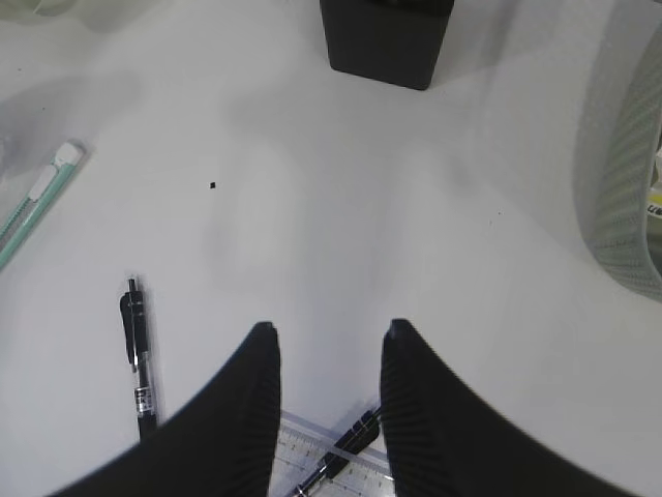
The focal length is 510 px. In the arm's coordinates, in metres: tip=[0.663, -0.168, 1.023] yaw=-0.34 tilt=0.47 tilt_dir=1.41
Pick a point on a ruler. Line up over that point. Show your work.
Ruler: at (302, 445)
Where the gripper would land: (351, 275)
Offset right in the image ≈ -0.034 m
Offset up in the image ≈ -0.113 m
Image right, in the arm's axes = (cos(yaw), sin(yaw)) = (cos(-0.34), sin(-0.34)) = (0.943, -0.333)
Image up, in the arm's axes = (-sin(yaw), cos(yaw)) = (0.333, 0.943)
Move = offset right × image right + offset up × image up = -0.034 × (0.943, -0.333) + (-0.113) × (0.333, 0.943) = (-0.070, -0.095) m
Goal = tip + move = (0.663, -0.168) + (-0.070, -0.095) = (0.593, -0.263) m
Length of the move = √((-0.070)² + (-0.095)²) = 0.118 m
Lined up already (within 0.02 m)? 0.118 ≥ 0.02, so no
